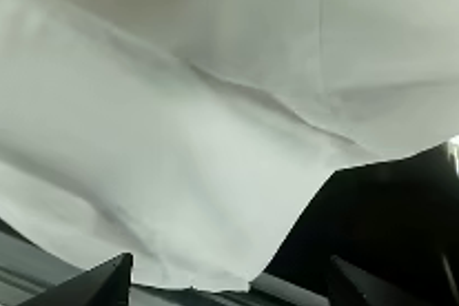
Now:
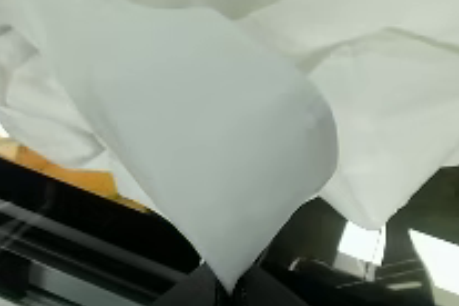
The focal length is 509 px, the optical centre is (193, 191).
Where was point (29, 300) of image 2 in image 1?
out of view
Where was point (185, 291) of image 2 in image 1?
on the gripper
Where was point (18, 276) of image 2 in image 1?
out of view
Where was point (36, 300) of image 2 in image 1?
out of view
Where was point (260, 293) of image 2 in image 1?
on the gripper
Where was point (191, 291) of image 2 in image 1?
on the gripper
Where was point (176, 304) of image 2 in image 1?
on the gripper
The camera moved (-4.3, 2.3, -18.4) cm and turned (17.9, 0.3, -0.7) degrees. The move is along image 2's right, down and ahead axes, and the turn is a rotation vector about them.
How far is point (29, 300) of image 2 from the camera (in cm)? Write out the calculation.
In image 1: out of view, so can't triangulate
Depth ≈ 48.3 cm
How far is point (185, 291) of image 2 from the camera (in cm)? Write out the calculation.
In image 1: it moves with the camera, so can't triangulate
Depth ≈ 14.0 cm
